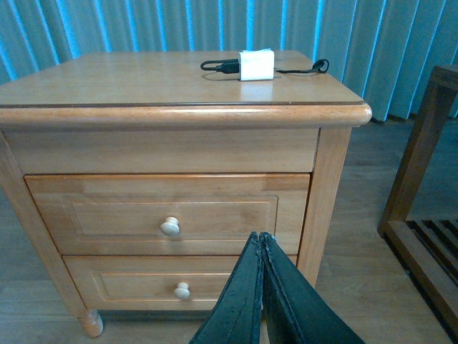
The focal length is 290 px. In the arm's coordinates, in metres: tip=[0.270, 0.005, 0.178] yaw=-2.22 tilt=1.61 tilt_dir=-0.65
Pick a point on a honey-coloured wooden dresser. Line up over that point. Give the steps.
Honey-coloured wooden dresser: pixel (179, 128)
Going straight down, the gripper lands: below the image
Error right in the image ≈ -0.066 m
Error up in the image ≈ 0.231 m
Image right, in the arm's axes = (cos(yaw), sin(yaw)) = (cos(-2.22), sin(-2.22)) = (-0.605, -0.797)
Image up, in the arm's axes = (-sin(yaw), cos(yaw)) = (0.797, -0.605)
Move = error right × image right + error up × image up = -0.066 × (-0.605, -0.797) + 0.231 × (0.797, -0.605) = (0.224, -0.087) m
New position = tip + move = (0.270, 0.005) + (0.224, -0.087) = (0.494, -0.082) m
Length of the move = √(0.224² + (-0.087)²) = 0.240 m
Lined up to begin with (within 0.02 m)? 0.240 ≥ 0.02, so no
